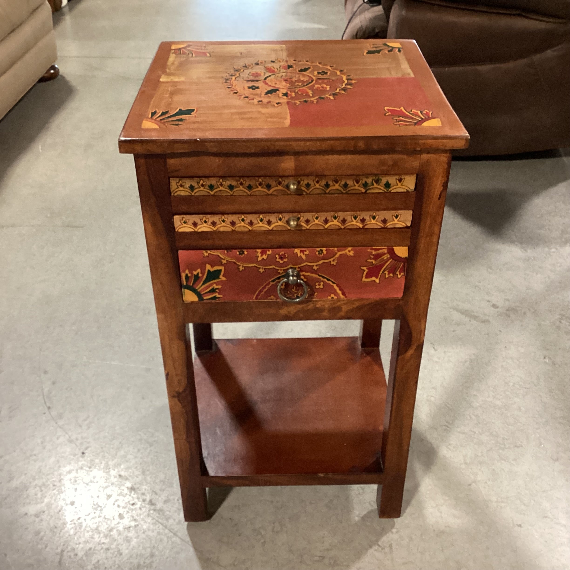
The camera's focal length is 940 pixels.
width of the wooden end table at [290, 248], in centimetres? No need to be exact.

37 cm

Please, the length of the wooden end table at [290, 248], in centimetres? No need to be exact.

58 cm

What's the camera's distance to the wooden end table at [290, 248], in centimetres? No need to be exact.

120 cm

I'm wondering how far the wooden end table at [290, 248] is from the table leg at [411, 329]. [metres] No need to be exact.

0.21 m

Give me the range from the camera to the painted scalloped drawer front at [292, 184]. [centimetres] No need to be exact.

114 cm

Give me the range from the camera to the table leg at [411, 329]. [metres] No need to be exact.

1.27 m

